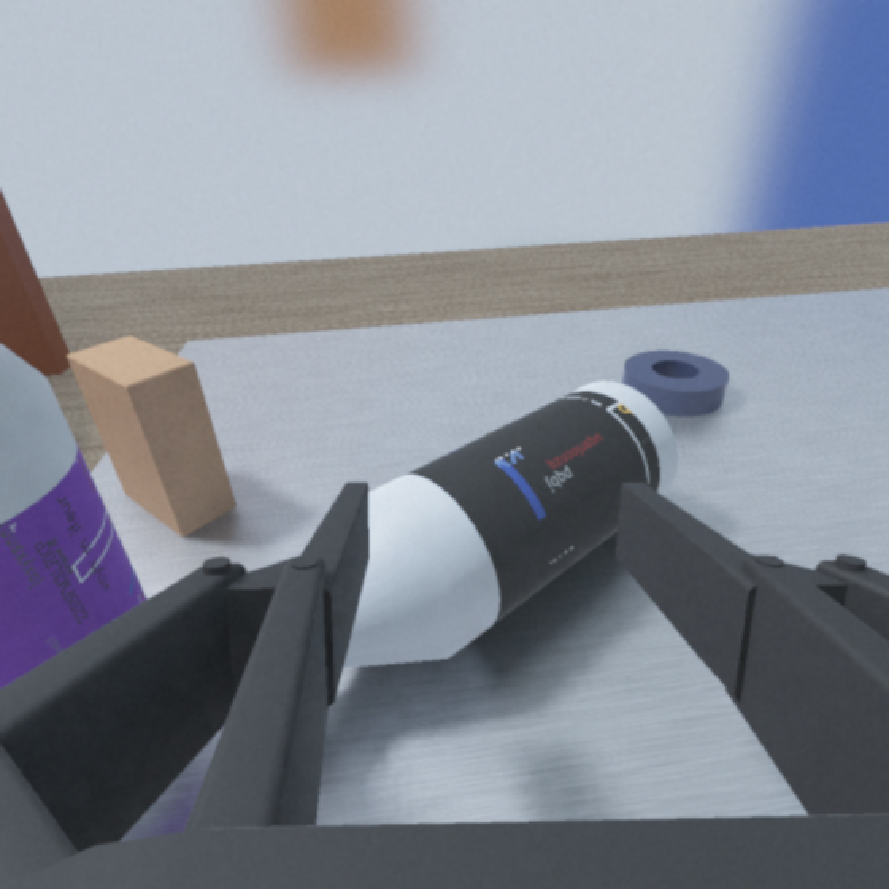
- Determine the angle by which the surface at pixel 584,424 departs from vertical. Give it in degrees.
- 74°
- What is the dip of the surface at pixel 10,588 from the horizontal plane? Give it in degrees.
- 90°
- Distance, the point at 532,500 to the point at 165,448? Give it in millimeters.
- 175 millimeters
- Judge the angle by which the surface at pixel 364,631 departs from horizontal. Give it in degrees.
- 70°
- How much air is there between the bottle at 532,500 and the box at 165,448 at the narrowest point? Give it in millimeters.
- 100 millimeters
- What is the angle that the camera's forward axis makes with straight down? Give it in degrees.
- 58°
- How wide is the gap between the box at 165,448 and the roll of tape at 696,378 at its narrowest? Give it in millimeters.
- 269 millimeters
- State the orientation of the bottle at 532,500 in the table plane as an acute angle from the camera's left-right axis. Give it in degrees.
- 40°
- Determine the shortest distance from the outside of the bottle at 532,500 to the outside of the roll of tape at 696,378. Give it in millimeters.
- 102 millimeters
